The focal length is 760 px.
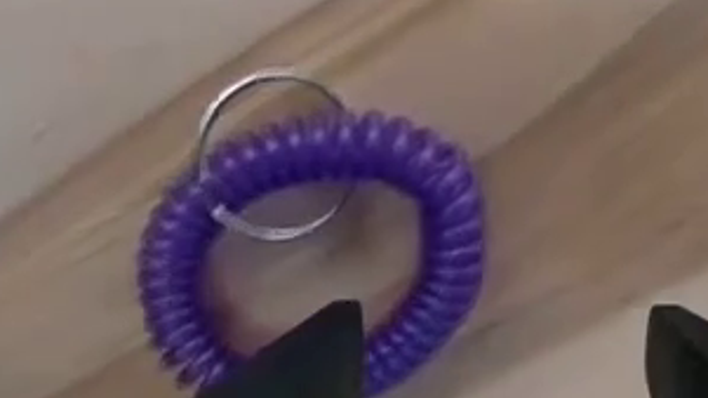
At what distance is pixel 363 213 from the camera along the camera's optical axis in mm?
123

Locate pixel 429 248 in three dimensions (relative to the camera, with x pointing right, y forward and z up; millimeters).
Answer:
(12, 117, -8)

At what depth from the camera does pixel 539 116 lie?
116 mm

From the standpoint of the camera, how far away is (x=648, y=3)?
108mm

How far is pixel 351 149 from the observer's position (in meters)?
0.113

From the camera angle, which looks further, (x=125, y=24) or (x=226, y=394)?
(x=125, y=24)

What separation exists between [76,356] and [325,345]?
6.6 cm

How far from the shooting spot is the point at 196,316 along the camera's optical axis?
4.96 inches

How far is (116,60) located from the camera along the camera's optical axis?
11.9cm

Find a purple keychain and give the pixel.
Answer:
(316,248)

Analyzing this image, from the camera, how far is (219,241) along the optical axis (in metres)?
0.127

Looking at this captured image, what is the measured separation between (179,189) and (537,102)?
5.6 cm

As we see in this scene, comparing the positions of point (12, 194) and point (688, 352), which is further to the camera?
point (12, 194)

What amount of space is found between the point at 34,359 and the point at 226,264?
0.039 meters

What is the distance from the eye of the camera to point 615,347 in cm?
12.8

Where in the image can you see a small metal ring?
(274, 154)

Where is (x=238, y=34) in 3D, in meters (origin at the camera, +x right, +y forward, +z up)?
(-0.017, 0.116, 0.024)

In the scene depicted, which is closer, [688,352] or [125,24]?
[688,352]

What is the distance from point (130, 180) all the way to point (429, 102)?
0.049m
